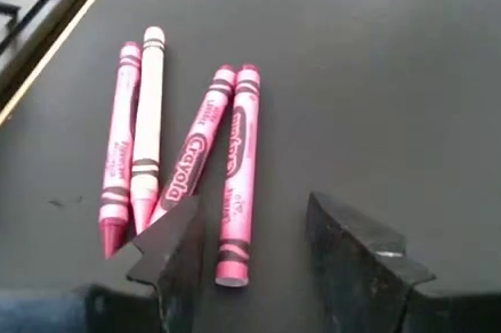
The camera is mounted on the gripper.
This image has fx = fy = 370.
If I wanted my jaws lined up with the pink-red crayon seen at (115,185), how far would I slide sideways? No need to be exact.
left by 4 centimeters
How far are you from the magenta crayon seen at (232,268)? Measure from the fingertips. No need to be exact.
2 centimeters
